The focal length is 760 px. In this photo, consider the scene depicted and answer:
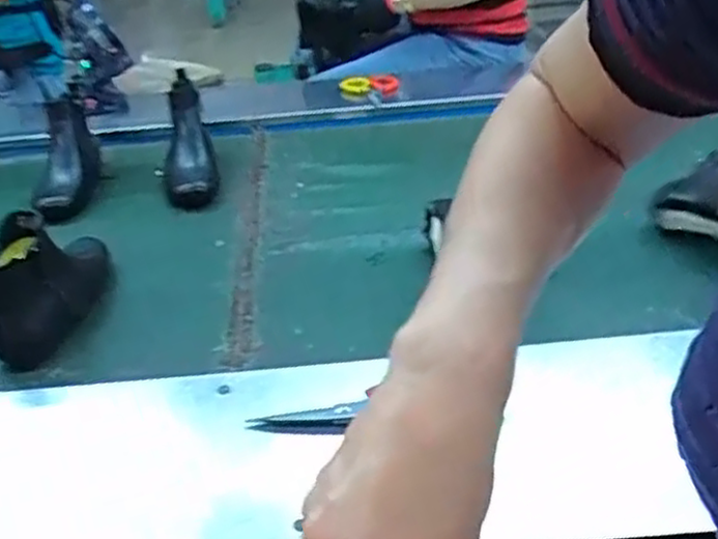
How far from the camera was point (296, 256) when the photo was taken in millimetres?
958

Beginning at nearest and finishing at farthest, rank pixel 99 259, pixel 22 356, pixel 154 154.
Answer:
pixel 22 356, pixel 99 259, pixel 154 154

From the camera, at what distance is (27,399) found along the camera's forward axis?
70.8cm

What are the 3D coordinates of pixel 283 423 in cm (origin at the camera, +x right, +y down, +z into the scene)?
(-6.6, 13.4, 65.2)

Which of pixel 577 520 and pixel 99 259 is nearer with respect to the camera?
pixel 577 520

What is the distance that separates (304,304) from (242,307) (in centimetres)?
7.0

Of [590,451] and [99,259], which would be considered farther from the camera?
[99,259]

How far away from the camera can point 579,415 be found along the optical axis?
72.5cm

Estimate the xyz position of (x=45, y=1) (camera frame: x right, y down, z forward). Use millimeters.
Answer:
(-656, -559, 1583)

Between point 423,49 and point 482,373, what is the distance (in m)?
1.408

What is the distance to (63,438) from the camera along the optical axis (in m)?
0.721

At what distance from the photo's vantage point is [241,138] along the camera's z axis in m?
1.318

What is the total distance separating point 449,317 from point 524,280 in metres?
0.038

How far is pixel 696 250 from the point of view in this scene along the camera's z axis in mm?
875

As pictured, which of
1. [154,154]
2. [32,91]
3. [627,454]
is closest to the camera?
[627,454]

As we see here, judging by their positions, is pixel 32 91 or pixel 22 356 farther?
pixel 32 91

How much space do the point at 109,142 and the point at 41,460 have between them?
766 mm

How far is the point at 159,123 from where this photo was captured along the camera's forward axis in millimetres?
1408

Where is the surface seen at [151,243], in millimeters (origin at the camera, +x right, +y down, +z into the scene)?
(-272, -34, 986)

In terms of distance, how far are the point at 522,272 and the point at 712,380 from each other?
10.0 centimetres

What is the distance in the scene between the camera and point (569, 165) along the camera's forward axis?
38.0 centimetres

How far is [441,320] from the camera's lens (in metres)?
0.311

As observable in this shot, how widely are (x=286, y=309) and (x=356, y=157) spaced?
0.487 metres
